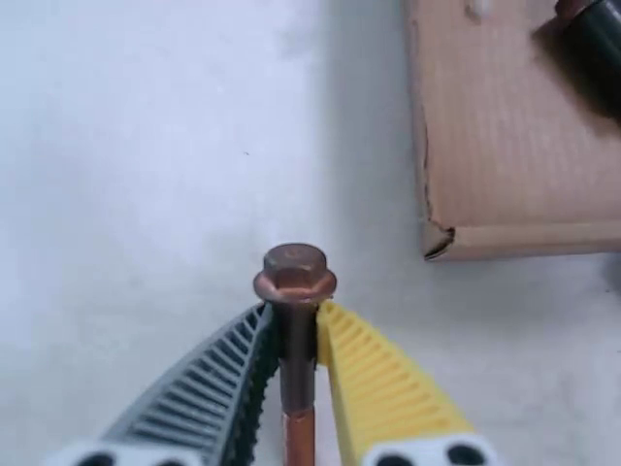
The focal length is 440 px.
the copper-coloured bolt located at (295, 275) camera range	12.1 cm
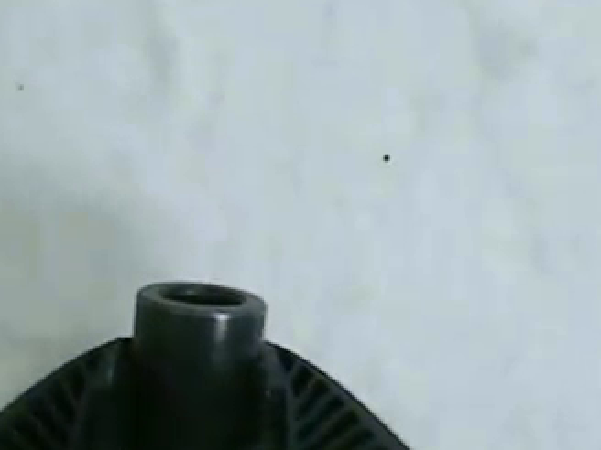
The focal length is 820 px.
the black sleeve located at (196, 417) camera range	11.6 cm
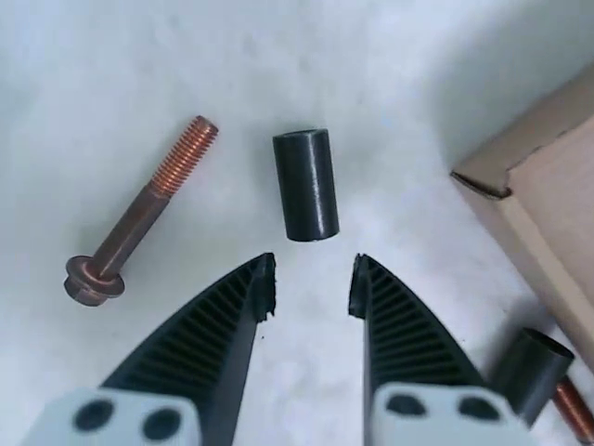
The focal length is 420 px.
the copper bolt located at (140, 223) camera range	15.2 cm
